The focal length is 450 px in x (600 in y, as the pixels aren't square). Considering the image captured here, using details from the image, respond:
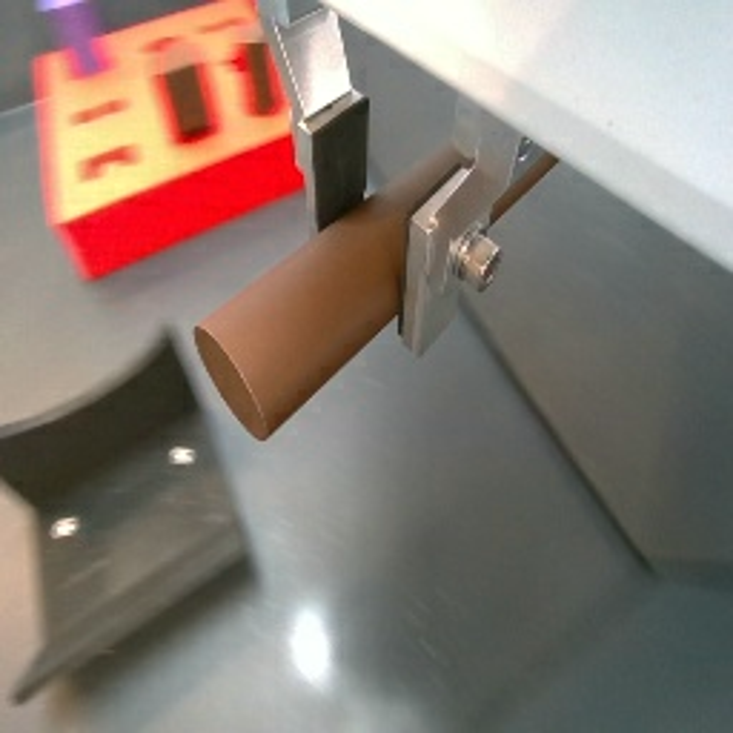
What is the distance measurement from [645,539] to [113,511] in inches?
13.00

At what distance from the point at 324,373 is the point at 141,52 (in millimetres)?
480

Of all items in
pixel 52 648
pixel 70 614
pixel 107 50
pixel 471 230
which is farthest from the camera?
pixel 107 50

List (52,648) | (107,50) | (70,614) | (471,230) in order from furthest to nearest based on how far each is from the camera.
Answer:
(107,50), (70,614), (52,648), (471,230)

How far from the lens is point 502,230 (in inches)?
13.34

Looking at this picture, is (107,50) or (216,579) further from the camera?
(107,50)

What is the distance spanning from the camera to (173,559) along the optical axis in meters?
0.272

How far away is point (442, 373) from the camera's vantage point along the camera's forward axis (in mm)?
337

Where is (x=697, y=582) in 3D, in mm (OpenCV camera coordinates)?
(187, 89, 244)

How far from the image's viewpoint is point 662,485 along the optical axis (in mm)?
259

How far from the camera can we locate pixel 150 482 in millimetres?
295

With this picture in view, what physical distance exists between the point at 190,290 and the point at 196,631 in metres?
0.211

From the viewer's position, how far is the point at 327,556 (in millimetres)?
278

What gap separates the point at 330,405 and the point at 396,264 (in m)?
0.204

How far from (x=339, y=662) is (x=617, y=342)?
22.3 cm

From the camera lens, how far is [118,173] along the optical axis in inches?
14.74

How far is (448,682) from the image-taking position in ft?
0.806

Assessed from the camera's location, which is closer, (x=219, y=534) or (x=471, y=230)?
(x=471, y=230)

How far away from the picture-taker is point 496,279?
34.0cm

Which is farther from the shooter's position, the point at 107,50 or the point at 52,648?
the point at 107,50

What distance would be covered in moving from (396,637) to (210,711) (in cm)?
10.7

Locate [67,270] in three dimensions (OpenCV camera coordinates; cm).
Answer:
(-26.0, -6.4, 39.5)

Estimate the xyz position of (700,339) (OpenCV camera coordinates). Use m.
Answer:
(0.193, -0.011, 0.249)
